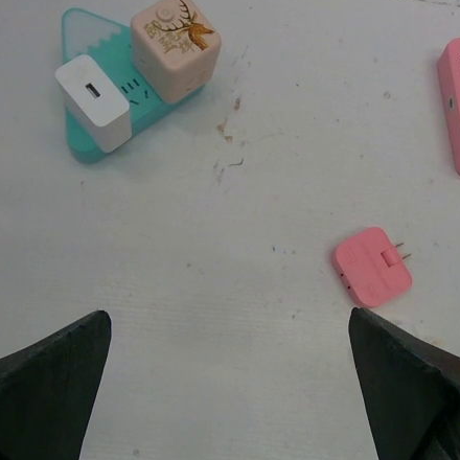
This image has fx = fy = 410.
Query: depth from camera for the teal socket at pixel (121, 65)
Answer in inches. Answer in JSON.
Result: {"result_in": 14.2}
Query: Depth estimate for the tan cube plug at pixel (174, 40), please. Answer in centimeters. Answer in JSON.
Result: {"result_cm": 31.7}
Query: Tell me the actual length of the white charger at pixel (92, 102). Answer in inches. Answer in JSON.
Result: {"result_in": 2.9}
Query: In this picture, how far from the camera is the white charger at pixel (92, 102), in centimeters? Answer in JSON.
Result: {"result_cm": 29.8}
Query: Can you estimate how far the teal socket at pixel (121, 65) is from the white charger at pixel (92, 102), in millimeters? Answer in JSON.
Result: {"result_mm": 83}
